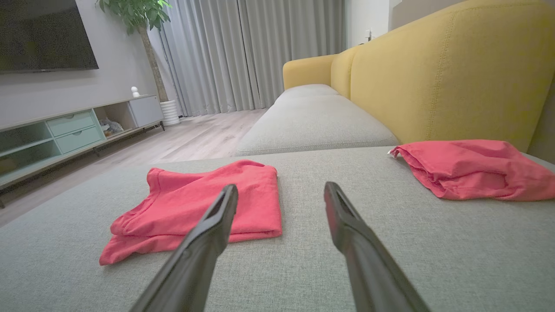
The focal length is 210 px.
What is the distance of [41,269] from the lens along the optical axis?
25.8cm

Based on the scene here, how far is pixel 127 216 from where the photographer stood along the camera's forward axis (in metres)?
0.279

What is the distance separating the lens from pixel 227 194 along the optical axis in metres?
0.100

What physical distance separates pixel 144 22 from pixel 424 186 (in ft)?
12.334

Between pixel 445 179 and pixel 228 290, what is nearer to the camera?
pixel 228 290

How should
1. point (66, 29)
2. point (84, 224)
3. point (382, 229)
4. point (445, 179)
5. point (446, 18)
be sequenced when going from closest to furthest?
point (382, 229) → point (445, 179) → point (84, 224) → point (446, 18) → point (66, 29)

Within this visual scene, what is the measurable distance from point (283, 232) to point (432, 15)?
0.733 meters

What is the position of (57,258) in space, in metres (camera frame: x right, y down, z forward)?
(-0.295, 0.114, 0.270)

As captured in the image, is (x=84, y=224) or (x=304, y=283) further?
(x=84, y=224)

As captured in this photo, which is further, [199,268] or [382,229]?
[382,229]

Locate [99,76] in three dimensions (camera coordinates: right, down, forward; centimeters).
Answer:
(-204.3, -110.9, 236.4)

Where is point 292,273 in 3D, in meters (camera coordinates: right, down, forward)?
(0.014, 0.098, 0.209)

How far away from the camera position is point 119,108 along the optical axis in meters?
2.428

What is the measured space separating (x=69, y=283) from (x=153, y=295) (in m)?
0.292

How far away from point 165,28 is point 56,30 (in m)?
1.872

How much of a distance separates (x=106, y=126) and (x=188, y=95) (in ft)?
5.829

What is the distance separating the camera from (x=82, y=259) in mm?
264

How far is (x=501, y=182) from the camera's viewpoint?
261 mm

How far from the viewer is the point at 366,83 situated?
3.624ft

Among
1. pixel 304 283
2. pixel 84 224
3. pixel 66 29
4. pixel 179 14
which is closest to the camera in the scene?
pixel 304 283

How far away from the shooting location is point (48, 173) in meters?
1.881

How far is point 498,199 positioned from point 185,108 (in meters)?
4.330

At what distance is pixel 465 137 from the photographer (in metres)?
0.546
